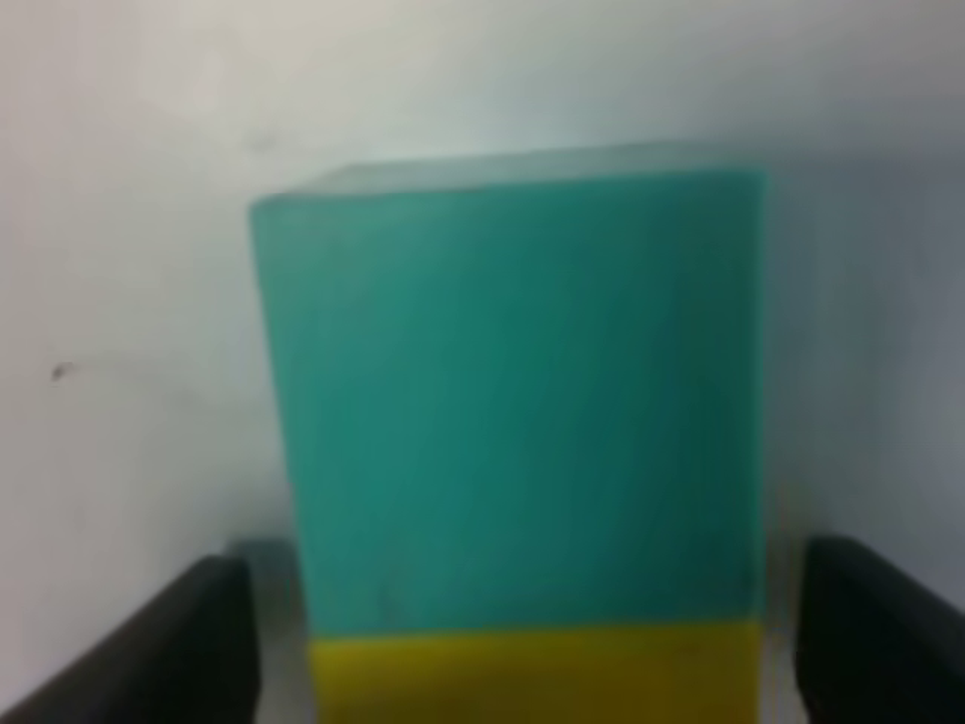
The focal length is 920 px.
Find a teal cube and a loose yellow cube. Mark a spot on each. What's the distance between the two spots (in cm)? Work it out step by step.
Teal cube: pixel (522, 400), depth: about 8.8 cm
Loose yellow cube: pixel (534, 679), depth: about 9.7 cm
Difference in the image plane: about 3.0 cm
Depth difference = 9.7 - 8.8 = 0.9 cm
Distance = sqrt(difference in the image plane^2 + depth difference^2) = sqrt(3.0^2 + 0.9^2) = 3.1 cm
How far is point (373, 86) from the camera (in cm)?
10.1
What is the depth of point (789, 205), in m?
0.11
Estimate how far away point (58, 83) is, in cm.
10.1
